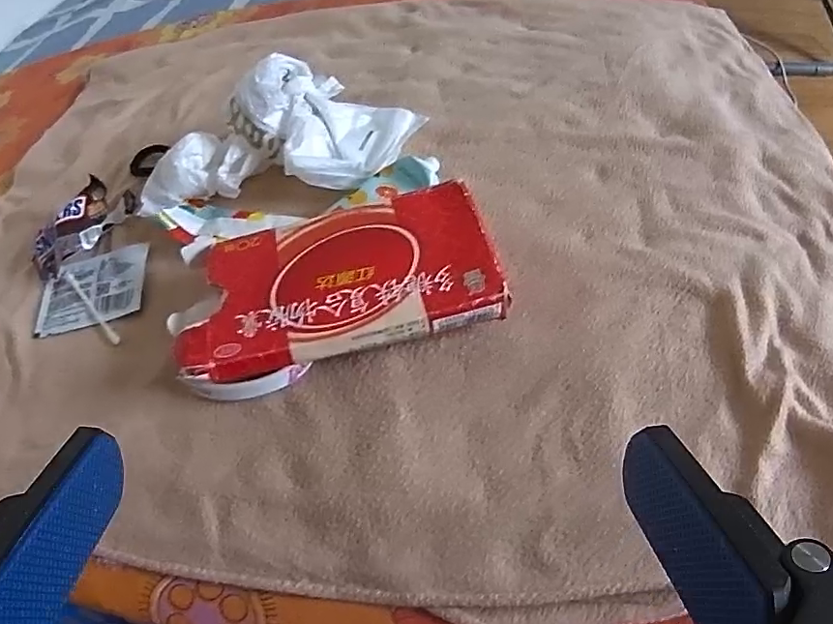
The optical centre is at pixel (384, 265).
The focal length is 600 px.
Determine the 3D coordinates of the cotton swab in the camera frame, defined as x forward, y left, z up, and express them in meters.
0.339, 0.185, -0.017
